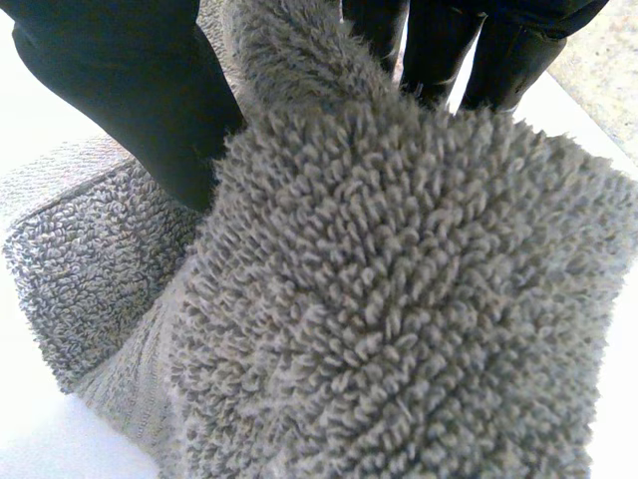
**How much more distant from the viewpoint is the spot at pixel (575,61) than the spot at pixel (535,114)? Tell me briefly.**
by 9.4 centimetres

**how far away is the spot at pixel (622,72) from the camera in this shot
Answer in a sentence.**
The spot at pixel (622,72) sits about 51.8 centimetres away.

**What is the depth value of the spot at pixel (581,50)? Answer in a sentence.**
It's about 54.4 centimetres away.

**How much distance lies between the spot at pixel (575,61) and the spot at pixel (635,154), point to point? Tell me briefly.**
~15.3 centimetres

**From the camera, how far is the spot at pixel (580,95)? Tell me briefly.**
Depth: 55.7 centimetres.

